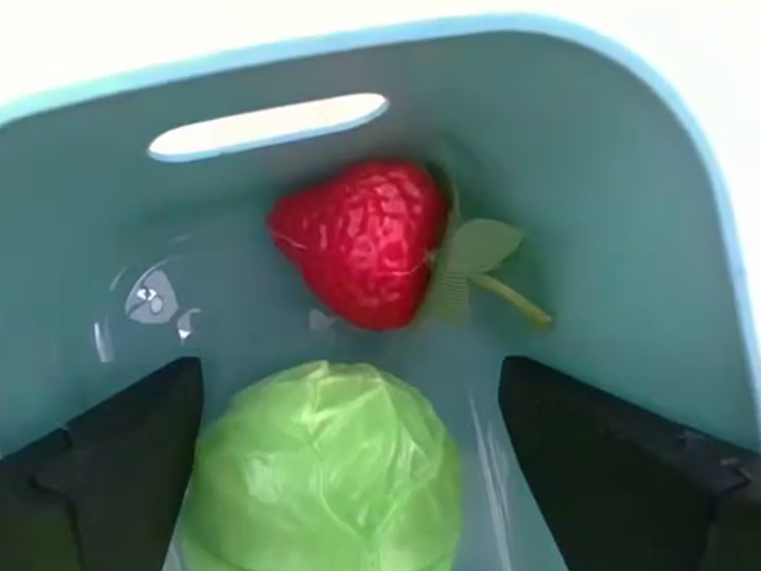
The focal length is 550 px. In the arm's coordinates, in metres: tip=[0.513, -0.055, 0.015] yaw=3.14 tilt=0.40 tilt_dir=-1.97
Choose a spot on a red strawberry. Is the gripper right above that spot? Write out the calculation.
Red strawberry: pixel (363, 237)
Spot straight below the gripper: (357, 386)
Error right in the picture ≈ -0.001 m
Error up in the picture ≈ 0.029 m
Picture right, in the arm's axes = (cos(yaw), sin(yaw)) = (cos(3.14), sin(3.14)) = (-1.000, 0.002)
Picture up, in the arm's axes = (-sin(yaw), cos(yaw)) = (-0.002, -1.000)
Move = error right · picture right + error up · picture up = -0.001 · (-1.000, 0.002) + 0.029 · (-0.002, -1.000) = (0.001, -0.029) m
Target = tip + move = (0.513, -0.055) + (0.001, -0.029) = (0.514, -0.084) m
Length of the move = √(0.001² + (-0.029)²) = 0.029 m
Lined up (within 0.02 m)? 0.029 ≥ 0.02, so no
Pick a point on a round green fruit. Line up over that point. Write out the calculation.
Round green fruit: pixel (319, 472)
Spot straight below the gripper: (357, 386)
Error right in the picture ≈ -0.012 m
Error up in the picture ≈ -0.009 m
Picture right, in the arm's axes = (cos(yaw), sin(yaw)) = (cos(3.14), sin(3.14)) = (-1.000, 0.002)
Picture up, in the arm's axes = (-sin(yaw), cos(yaw)) = (-0.002, -1.000)
Move = error right · picture right + error up · picture up = -0.012 · (-1.000, 0.002) + (-0.009) · (-0.002, -1.000) = (0.012, 0.009) m
Target = tip + move = (0.513, -0.055) + (0.012, 0.009) = (0.525, -0.046) m
Length of the move = √(0.012² + 0.009²) = 0.015 m
Lined up before moving (within 0.02 m)? 0.015 < 0.02, so yes
